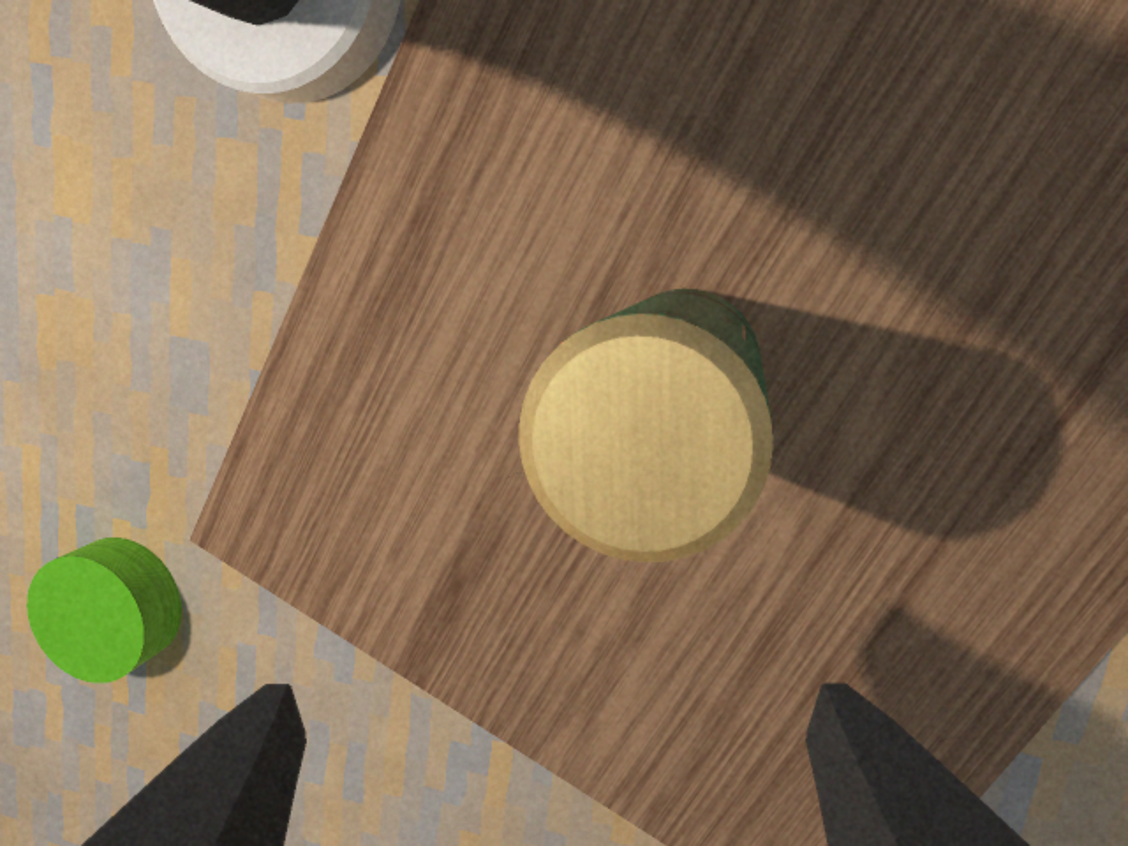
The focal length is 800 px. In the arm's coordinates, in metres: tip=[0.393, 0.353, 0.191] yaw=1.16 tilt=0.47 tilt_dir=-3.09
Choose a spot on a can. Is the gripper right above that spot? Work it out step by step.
Can: pixel (651, 429)
Where the gripper would land: (659, 457)
Error right in the picture ≈ 0.011 m
Error up in the picture ≈ 0.041 m
Picture right, in the arm's axes = (cos(yaw), sin(yaw)) = (cos(1.16), sin(1.16)) = (0.399, 0.917)
Picture up, in the arm's axes = (-sin(yaw), cos(yaw)) = (-0.917, 0.399)
Move = error right · picture right + error up · picture up = 0.011 · (0.399, 0.917) + 0.041 · (-0.917, 0.399) = (-0.033, 0.026) m
New position = tip + move = (0.393, 0.353) + (-0.033, 0.026) = (0.360, 0.379) m
Length of the move = √((-0.033)² + 0.026²) = 0.042 m
Lined up (within 0.02 m)? 0.042 ≥ 0.02, so no
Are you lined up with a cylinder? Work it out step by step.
Cylinder: pixel (104, 608)
Where the gripper would land: (659, 457)
Error right in the picture ≈ -0.234 m
Error up in the picture ≈ -0.076 m
Picture right, in the arm's axes = (cos(yaw), sin(yaw)) = (cos(1.16), sin(1.16)) = (0.399, 0.917)
Picture up, in the arm's axes = (-sin(yaw), cos(yaw)) = (-0.917, 0.399)
Move = error right · picture right + error up · picture up = -0.234 · (0.399, 0.917) + (-0.076) · (-0.917, 0.399) = (-0.024, -0.245) m
New position = tip + move = (0.393, 0.353) + (-0.024, -0.245) = (0.369, 0.108) m
Length of the move = √((-0.024)² + (-0.245)²) = 0.246 m
Lined up (within 0.02 m)? 0.246 ≥ 0.02, so no
